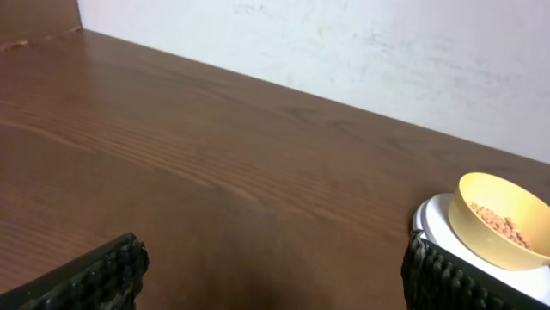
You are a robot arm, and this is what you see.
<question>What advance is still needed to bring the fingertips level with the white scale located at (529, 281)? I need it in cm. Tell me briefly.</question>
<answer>Close to 13.5cm.</answer>
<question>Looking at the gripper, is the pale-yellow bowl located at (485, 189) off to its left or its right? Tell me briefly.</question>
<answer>Right, no doubt.</answer>
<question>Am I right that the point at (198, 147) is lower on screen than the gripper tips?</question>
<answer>No.</answer>
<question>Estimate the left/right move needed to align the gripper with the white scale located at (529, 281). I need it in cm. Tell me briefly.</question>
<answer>From here, 26.7cm to the right.</answer>
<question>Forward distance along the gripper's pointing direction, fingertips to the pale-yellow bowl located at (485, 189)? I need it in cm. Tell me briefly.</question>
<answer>That'd be 22.8cm.</answer>
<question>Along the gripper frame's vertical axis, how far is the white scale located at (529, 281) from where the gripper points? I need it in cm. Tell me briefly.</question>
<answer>About 17.6cm down.</answer>
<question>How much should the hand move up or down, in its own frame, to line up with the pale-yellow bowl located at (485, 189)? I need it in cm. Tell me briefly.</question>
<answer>Move the gripper 12.3cm down.</answer>
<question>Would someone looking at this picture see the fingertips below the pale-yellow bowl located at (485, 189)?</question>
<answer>Yes.</answer>
